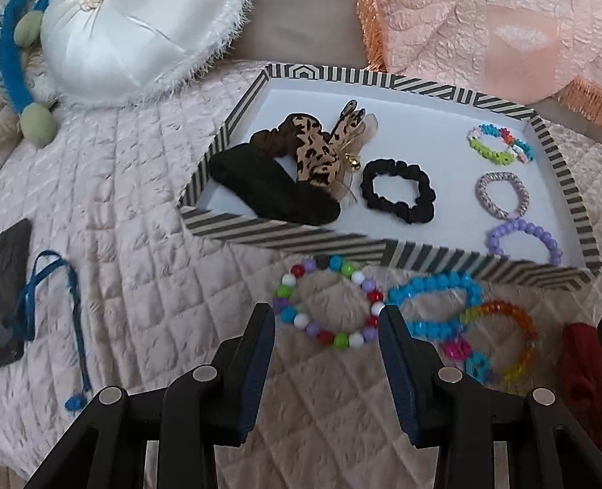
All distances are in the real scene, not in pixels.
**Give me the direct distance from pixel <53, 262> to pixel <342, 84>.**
34.6 cm

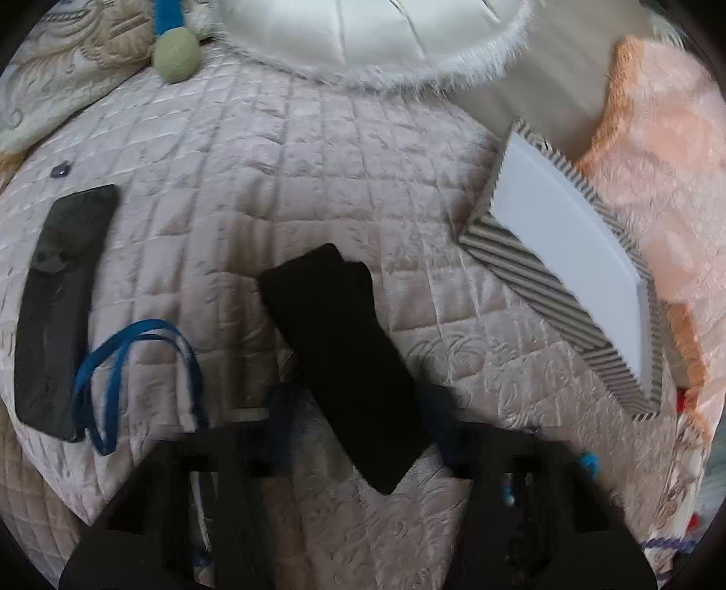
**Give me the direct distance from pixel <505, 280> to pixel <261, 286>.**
15.8 cm

